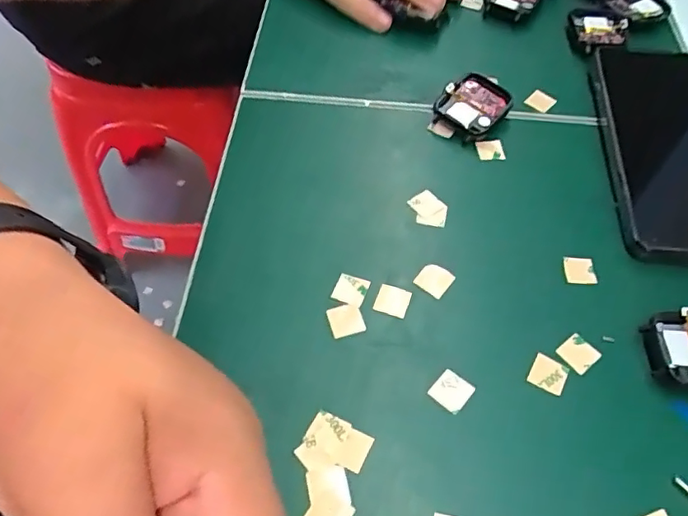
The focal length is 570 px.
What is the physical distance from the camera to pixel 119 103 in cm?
82.1

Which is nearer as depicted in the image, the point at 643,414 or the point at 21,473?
the point at 21,473

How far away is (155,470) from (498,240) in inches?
7.78

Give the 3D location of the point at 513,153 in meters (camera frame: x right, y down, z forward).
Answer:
(0.100, -0.061, 0.329)

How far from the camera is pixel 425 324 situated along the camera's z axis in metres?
0.266

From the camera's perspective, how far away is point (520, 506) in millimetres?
221

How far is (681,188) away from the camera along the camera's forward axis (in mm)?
400

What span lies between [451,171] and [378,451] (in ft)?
0.524

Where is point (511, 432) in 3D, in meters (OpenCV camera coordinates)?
(0.071, 0.074, 0.237)

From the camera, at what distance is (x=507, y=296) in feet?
0.886

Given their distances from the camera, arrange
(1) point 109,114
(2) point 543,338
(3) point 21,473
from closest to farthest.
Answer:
(3) point 21,473, (2) point 543,338, (1) point 109,114

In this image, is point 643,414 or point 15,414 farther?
point 643,414

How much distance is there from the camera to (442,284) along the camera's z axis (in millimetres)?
274

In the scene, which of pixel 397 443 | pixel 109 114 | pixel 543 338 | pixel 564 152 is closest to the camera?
pixel 397 443

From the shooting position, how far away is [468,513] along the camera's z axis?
0.714 feet

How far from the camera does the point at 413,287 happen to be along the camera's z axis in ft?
0.903

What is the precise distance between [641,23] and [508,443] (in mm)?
333

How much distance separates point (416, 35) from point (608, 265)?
210mm

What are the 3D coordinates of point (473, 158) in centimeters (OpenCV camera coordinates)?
(7.6, -5.8, 32.6)

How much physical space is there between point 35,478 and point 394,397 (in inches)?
5.60

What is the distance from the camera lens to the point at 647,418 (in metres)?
0.237

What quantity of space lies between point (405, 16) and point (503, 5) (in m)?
0.077
